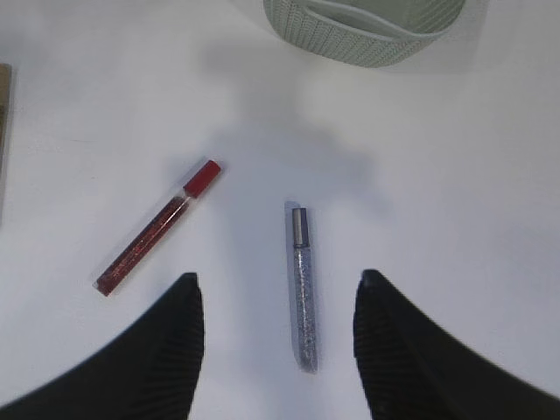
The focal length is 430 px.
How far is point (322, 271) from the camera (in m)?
0.36
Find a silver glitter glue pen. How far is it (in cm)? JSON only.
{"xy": [302, 248], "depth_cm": 34.8}
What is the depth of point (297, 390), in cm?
34.3
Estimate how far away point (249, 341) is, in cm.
34.3
